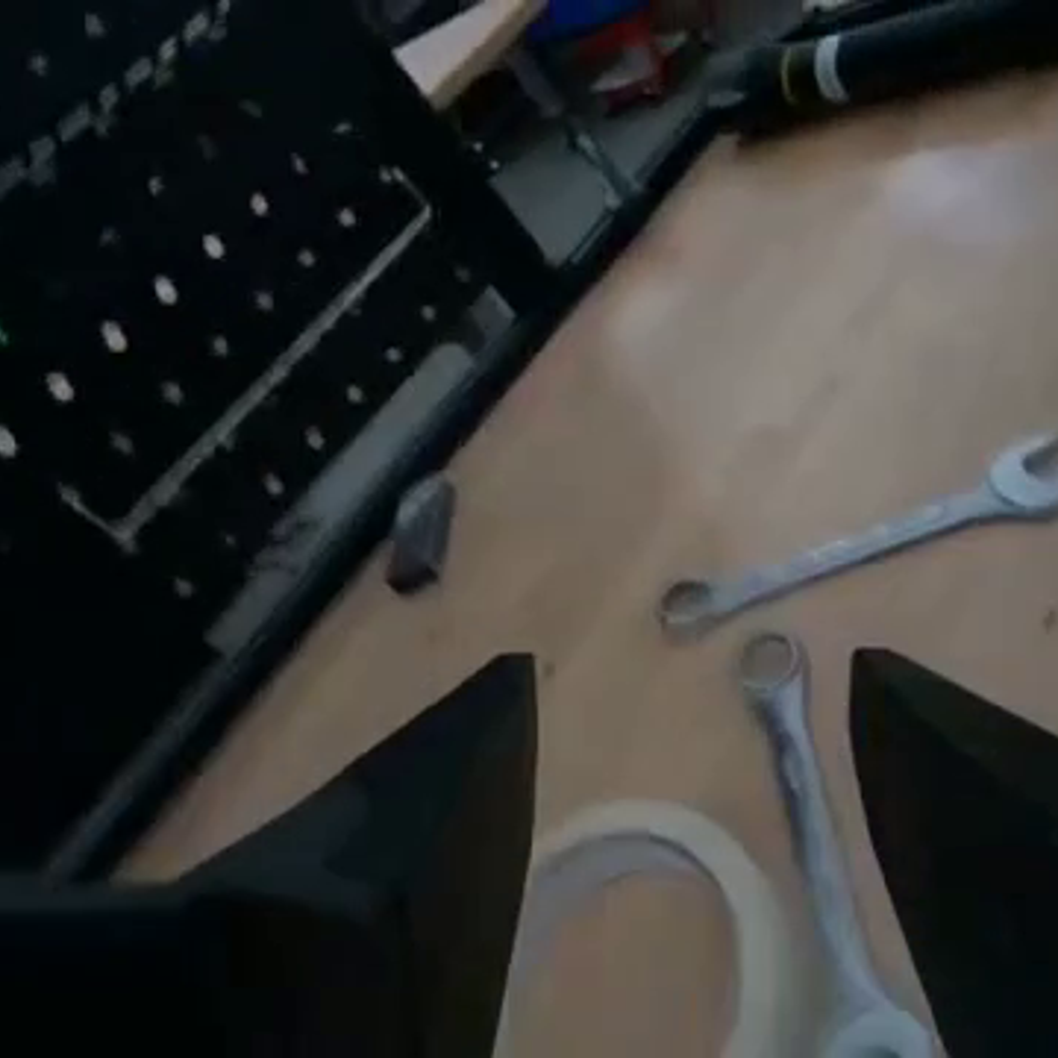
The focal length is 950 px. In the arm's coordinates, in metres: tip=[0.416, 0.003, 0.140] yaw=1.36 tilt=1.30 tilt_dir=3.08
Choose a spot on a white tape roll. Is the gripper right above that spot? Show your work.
White tape roll: pixel (633, 877)
Going straight down, the gripper lands: below the picture
Offset right in the picture ~ -0.078 m
Offset up in the picture ~ 0.082 m
Picture right, in the arm's axes = (cos(yaw), sin(yaw)) = (cos(1.36), sin(1.36)) = (0.209, 0.978)
Picture up, in the arm's axes = (-sin(yaw), cos(yaw)) = (-0.978, 0.209)
Move = offset right * picture right + offset up * picture up = -0.078 * (0.209, 0.978) + 0.082 * (-0.978, 0.209) = (-0.096, -0.059) m
Target = tip + move = (0.416, 0.003) + (-0.096, -0.059) = (0.320, -0.056) m
Distance to move = sqrt((-0.096)**2 + (-0.059)**2) = 0.113 m
Lined up (within 0.02 m)? 0.113 >= 0.02, so no
